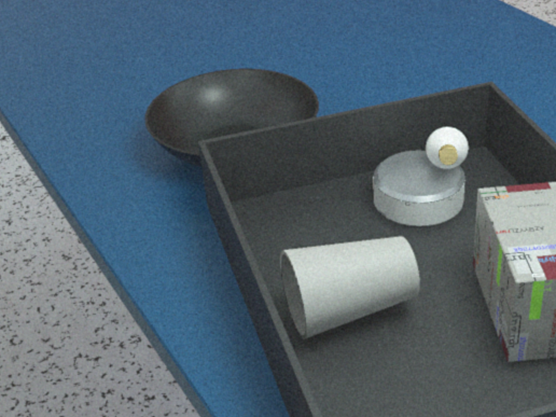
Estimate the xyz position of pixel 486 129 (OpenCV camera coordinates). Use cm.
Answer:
(21.4, -8.1, 93.4)

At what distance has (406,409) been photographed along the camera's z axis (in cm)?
66.7

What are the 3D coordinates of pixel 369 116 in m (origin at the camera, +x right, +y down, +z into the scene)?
(0.088, -0.089, 0.886)

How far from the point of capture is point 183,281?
0.808m

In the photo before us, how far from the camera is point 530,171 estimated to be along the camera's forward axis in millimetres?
858

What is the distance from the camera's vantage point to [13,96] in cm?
111.4

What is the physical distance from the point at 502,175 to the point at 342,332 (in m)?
0.272

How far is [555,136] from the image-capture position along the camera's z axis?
958 mm

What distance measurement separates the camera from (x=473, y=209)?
85.9cm

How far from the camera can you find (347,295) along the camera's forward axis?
701 mm

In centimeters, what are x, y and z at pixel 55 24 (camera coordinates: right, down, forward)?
(-30.9, -25.6, 128.0)

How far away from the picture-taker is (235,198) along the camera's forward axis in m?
0.896

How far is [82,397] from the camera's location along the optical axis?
5.758 ft
